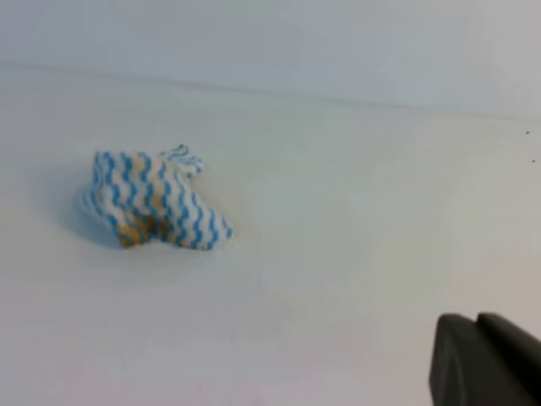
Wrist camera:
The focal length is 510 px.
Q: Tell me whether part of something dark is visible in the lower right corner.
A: Yes, a dark shape is there.
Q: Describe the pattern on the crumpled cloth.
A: It has wavy blue stripes on a pale background, with a brownish-orange patch at the lower part.
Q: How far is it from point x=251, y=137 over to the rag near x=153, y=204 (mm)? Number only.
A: 182
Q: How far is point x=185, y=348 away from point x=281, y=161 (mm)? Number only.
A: 238
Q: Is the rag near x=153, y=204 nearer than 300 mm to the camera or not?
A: No.
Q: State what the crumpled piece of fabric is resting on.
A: The fabric is resting on a plain, pale flat surface.
